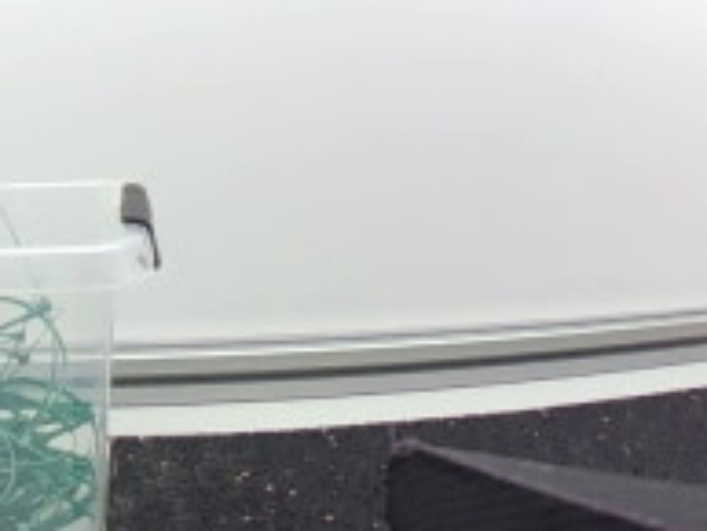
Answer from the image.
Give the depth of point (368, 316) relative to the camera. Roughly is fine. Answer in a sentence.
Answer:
Point (368, 316) sits 67 cm from the camera.
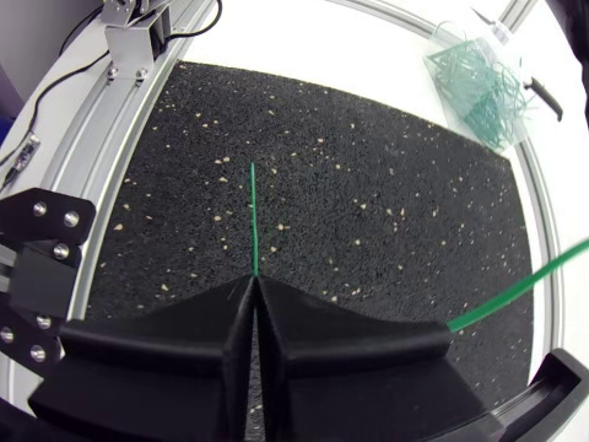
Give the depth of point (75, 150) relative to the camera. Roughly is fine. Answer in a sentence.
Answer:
Point (75, 150) sits 20 cm from the camera.
